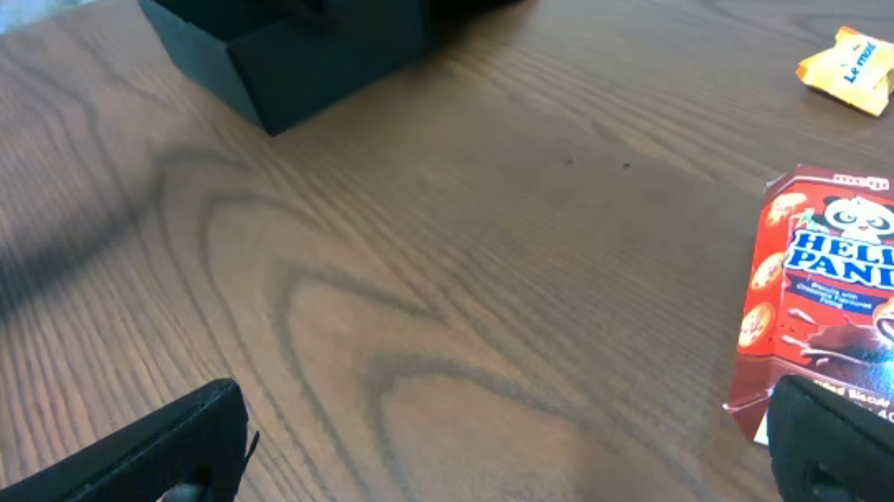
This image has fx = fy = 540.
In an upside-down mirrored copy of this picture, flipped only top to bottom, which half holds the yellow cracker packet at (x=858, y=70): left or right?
right
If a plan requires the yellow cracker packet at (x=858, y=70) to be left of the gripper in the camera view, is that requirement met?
no
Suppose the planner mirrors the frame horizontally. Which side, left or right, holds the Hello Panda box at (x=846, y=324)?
left
